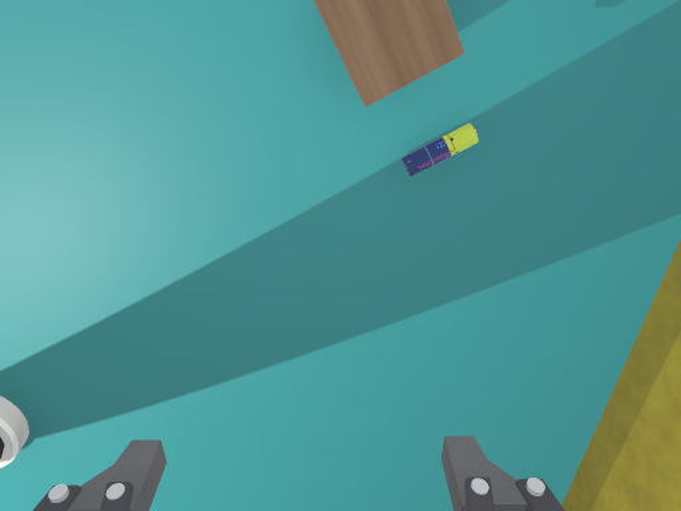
In its own frame, the gripper should go toward the battery by 8 cm right and 4 cm up.
The gripper is lined up with the block once it moves 4 cm right and 11 cm up.
The left/right displacement of the spot at [47, 257] relative to the tool tip is 20 cm left.
The spot at [398, 40] is located 19 cm from the end effector's fingertips.
Along where the gripper points, the separation between its tips and the battery is 20 cm.
